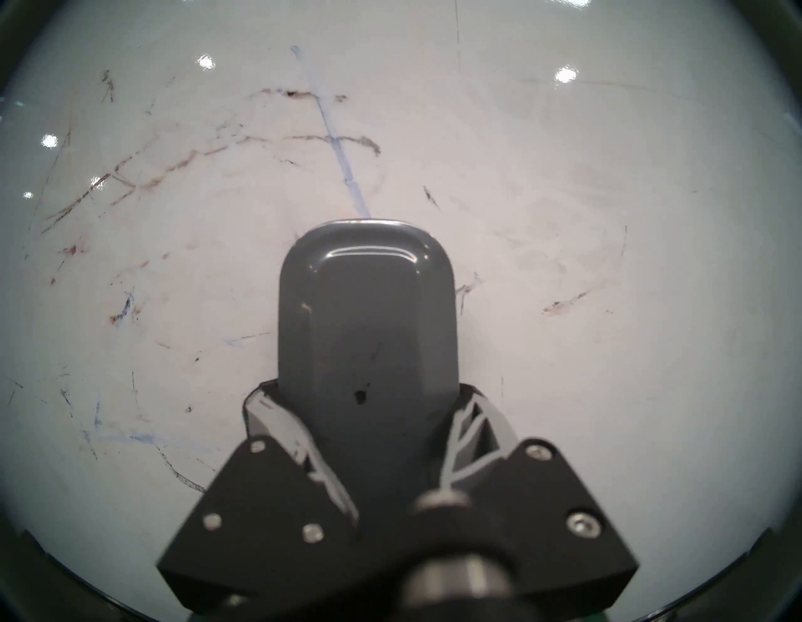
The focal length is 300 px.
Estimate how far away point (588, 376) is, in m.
0.130
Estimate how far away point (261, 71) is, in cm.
12.2
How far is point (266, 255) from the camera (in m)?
0.127
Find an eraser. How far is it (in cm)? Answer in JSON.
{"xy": [367, 312], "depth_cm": 9.4}
